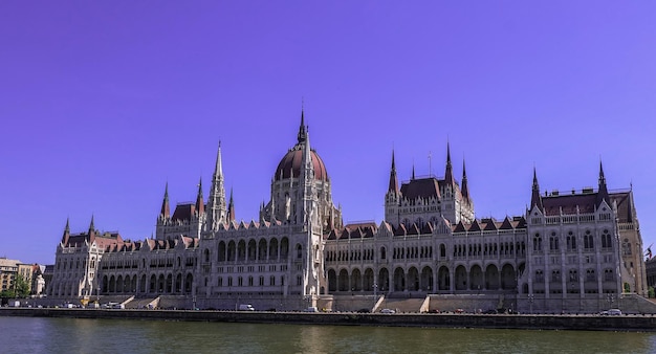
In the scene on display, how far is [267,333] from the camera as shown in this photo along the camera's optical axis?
2943 inches

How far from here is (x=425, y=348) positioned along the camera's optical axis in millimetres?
58250

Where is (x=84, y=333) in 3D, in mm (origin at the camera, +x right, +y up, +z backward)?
(-28129, -18087, -76000)

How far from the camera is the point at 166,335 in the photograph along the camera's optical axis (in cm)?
7244

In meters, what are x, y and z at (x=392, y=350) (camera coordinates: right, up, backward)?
(5.58, -15.02, -57.00)

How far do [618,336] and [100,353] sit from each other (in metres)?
50.3

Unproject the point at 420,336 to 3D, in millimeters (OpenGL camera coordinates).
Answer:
(9756, -16812, -69250)

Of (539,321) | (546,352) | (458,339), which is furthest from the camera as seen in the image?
(539,321)

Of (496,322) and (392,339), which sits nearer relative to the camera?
(392,339)

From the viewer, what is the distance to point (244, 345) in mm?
61969

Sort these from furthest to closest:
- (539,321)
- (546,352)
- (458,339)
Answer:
(539,321) > (458,339) > (546,352)

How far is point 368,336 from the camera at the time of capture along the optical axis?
69938 mm

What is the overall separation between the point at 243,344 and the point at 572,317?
38.6m

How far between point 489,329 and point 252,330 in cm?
2844

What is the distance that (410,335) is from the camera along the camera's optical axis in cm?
7069

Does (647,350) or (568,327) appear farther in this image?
(568,327)

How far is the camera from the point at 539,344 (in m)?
61.1

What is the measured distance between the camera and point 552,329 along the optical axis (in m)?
76.4

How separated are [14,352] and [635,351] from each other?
2074 inches

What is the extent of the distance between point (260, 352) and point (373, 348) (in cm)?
1024

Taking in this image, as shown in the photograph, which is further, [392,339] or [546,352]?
[392,339]

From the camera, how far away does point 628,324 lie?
73562mm

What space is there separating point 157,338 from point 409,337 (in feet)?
85.9
